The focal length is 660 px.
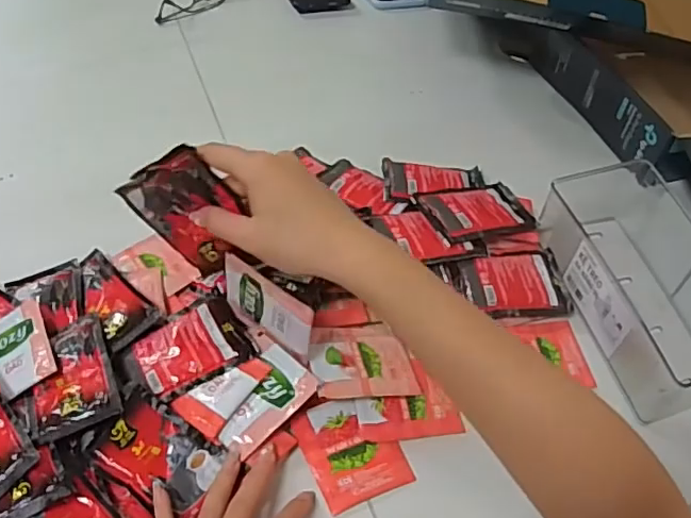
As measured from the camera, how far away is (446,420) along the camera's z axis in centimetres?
44.6

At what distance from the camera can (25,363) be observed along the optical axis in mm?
413

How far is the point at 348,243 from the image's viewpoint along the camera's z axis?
13.79 inches

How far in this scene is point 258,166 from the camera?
1.276 feet

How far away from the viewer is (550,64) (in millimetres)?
737

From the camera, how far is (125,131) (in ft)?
2.042
